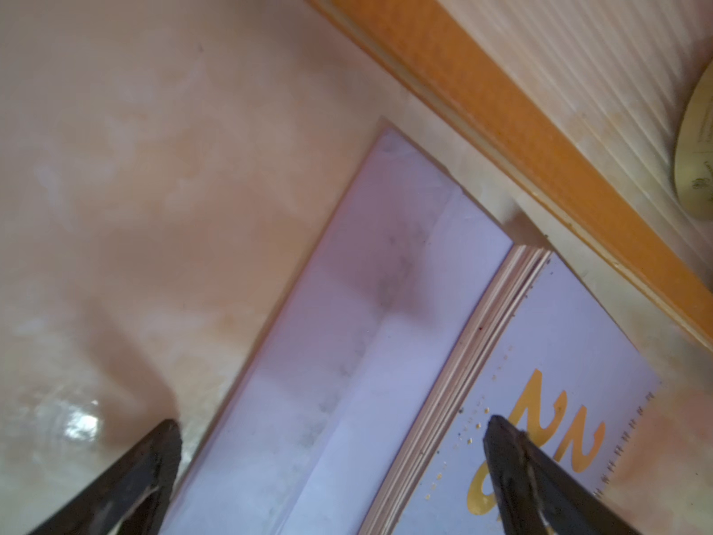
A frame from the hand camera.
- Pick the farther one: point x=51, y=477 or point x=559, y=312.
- Point x=559, y=312
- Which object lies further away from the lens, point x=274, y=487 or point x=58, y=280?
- Point x=274, y=487
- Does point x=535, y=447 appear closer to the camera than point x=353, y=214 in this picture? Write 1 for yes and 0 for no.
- 1
